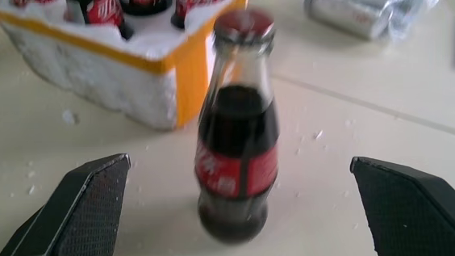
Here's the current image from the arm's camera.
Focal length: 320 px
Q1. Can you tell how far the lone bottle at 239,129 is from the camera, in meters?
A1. 0.167

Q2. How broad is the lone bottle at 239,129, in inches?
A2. 1.8

